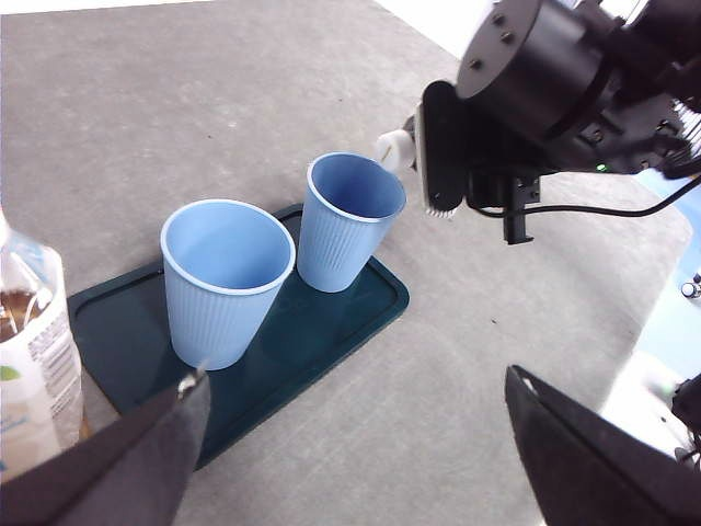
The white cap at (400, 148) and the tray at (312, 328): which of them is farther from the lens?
tray
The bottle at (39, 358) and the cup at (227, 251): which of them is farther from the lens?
cup
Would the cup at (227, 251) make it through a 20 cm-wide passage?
Yes.
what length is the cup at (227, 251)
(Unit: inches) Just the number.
4.6
